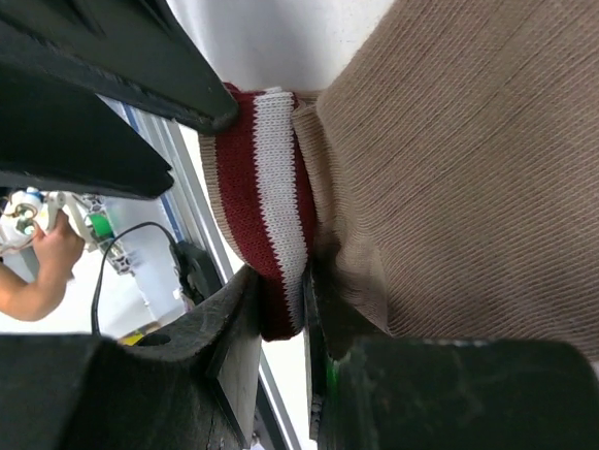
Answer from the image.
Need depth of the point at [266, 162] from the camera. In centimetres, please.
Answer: Around 12.0cm
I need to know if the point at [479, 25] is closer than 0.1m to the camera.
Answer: Yes
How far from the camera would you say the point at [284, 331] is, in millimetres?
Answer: Around 133mm
